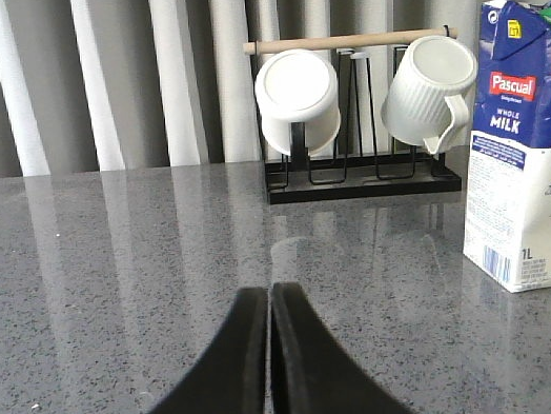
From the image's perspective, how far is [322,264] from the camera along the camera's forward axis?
439 millimetres

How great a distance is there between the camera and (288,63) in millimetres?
533

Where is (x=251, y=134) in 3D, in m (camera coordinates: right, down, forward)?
(-0.035, -0.108, 0.766)

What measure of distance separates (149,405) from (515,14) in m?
0.33

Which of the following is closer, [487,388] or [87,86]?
[487,388]

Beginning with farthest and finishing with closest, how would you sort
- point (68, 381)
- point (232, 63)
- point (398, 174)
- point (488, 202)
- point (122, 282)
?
point (232, 63)
point (398, 174)
point (122, 282)
point (488, 202)
point (68, 381)

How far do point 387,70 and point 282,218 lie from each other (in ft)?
1.01

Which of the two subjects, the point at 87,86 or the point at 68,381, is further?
the point at 87,86

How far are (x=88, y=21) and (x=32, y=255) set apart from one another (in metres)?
0.35

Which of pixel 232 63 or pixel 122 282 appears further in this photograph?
pixel 232 63

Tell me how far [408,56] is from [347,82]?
0.626ft

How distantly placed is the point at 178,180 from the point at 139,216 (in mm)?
130

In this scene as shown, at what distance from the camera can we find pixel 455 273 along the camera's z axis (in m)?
0.41

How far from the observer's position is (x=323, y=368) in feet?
0.26

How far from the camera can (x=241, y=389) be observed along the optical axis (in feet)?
0.24

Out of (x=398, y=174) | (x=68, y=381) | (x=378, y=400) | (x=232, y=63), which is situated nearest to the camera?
(x=378, y=400)

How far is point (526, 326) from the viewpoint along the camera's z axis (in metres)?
0.34

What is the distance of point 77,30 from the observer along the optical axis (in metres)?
0.71

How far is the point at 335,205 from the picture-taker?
1.868 ft

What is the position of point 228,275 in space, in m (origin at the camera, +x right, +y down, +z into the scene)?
(-0.039, 0.057, 0.436)

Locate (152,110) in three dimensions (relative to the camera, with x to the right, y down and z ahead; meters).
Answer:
(-0.185, -0.146, 0.777)

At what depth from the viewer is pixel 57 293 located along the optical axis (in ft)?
1.41

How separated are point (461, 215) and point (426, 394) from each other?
0.27m
